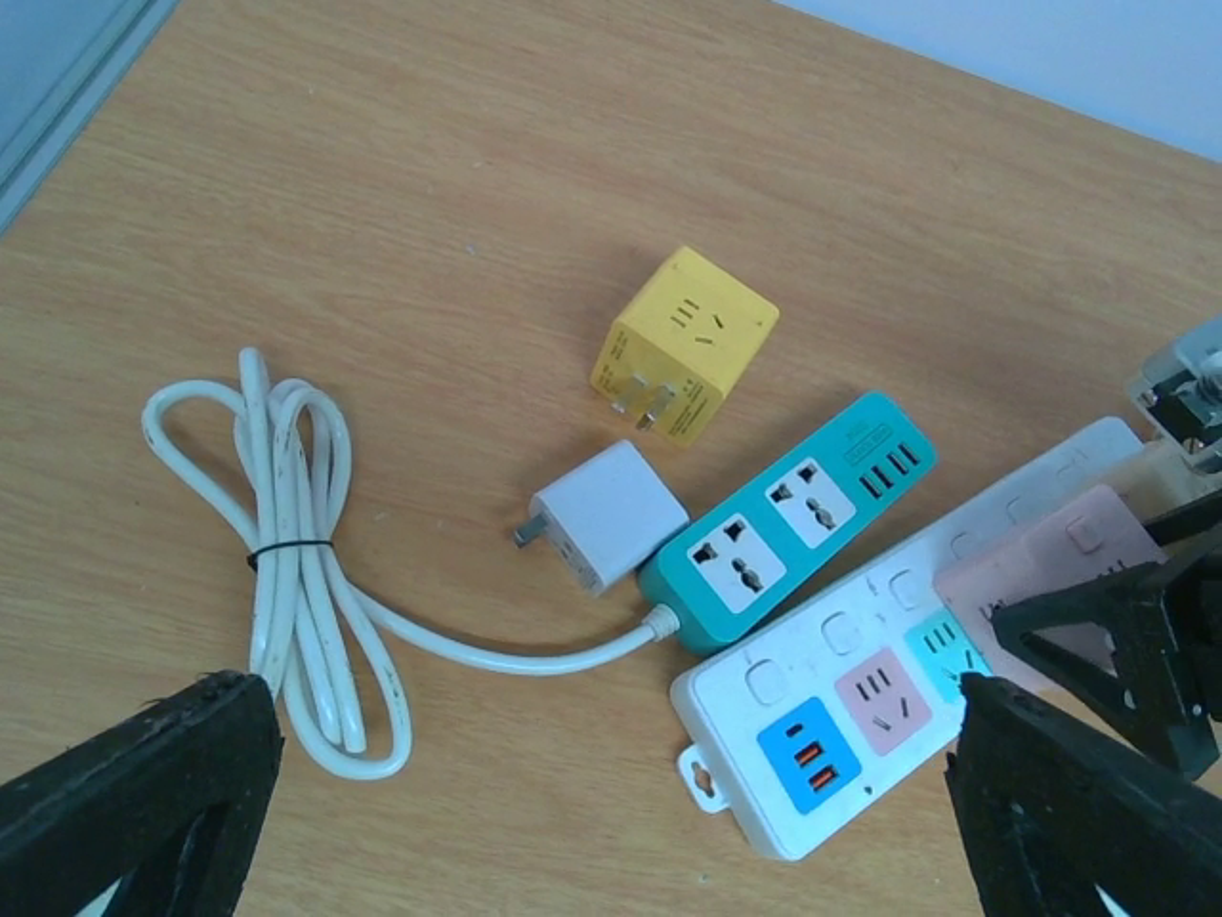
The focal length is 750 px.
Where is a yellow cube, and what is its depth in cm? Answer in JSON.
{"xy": [684, 339], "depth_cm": 32.7}
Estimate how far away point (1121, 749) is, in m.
0.07
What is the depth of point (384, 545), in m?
0.32
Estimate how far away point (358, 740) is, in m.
0.26
